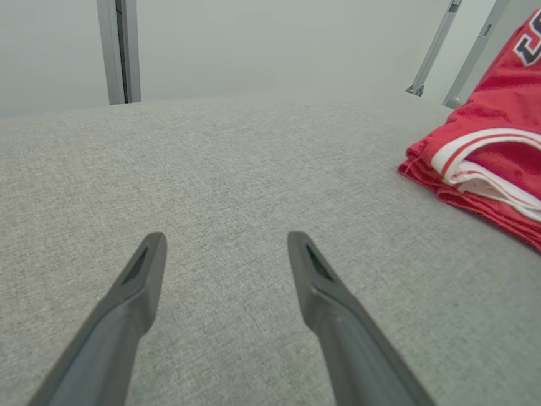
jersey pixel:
x=533, y=106
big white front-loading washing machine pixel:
not in view
